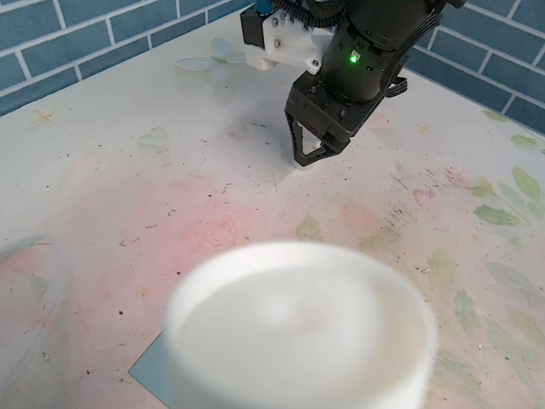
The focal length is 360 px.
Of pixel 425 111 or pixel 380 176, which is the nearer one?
pixel 380 176

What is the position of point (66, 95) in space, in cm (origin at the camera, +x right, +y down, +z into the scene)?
(-26.8, -13.0, 48.8)

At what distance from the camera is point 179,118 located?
0.48 m

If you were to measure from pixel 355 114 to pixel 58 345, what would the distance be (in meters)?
0.31

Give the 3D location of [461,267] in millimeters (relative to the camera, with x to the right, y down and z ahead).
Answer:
(198, 64, 374)

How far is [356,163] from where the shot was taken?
18.03 inches

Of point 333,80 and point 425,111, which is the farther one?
point 425,111

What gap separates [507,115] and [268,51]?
0.47 m

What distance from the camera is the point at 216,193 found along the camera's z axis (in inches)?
15.97

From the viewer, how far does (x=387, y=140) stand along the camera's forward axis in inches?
19.41

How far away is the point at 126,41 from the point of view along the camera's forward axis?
57.0 cm

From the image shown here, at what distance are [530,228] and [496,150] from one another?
0.413ft

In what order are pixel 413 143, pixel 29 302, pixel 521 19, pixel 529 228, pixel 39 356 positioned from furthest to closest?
pixel 521 19
pixel 413 143
pixel 529 228
pixel 29 302
pixel 39 356

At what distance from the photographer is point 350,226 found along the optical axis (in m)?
0.39

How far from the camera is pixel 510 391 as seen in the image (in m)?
0.30

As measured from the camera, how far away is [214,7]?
672 mm

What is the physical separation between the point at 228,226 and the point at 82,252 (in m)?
0.14
